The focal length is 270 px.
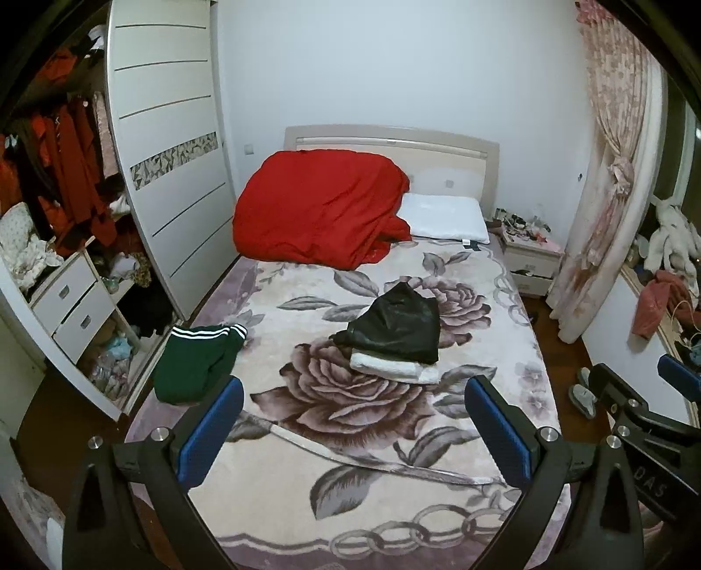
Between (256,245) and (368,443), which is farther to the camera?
(256,245)

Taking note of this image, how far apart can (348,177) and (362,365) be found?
0.918m

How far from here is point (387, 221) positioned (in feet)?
4.016

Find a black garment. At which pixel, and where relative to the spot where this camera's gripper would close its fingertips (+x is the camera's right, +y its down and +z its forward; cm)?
(397,327), offset (10.9, 4.9, 51.7)

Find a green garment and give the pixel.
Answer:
(193,364)

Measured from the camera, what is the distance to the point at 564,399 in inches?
40.24

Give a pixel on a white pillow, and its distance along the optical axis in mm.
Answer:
[443,217], 1316 mm

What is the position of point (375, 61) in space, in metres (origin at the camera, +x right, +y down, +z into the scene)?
(0.130, -1.286, 1.110)

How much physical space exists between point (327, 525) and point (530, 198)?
6.094 feet

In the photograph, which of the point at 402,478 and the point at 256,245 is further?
the point at 256,245

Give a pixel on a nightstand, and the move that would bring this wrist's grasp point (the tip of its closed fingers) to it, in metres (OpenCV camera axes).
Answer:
(530,259), offset (1.046, -0.228, 1.212)

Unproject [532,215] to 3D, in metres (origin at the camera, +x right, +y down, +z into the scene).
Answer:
(1.168, -0.501, 1.439)

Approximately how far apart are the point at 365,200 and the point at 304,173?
338 millimetres

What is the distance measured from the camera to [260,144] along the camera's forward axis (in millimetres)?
1560

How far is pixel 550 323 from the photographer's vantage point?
140.5 centimetres

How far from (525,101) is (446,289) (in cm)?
124.4

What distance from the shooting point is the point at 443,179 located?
4.632ft

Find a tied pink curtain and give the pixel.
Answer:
[605, 176]

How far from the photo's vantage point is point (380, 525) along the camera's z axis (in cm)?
39.2

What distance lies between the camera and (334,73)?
47.04 inches

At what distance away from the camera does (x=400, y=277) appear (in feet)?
3.415

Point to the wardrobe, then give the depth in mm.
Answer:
[171, 176], 1211 mm

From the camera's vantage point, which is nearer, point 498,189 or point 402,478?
point 402,478
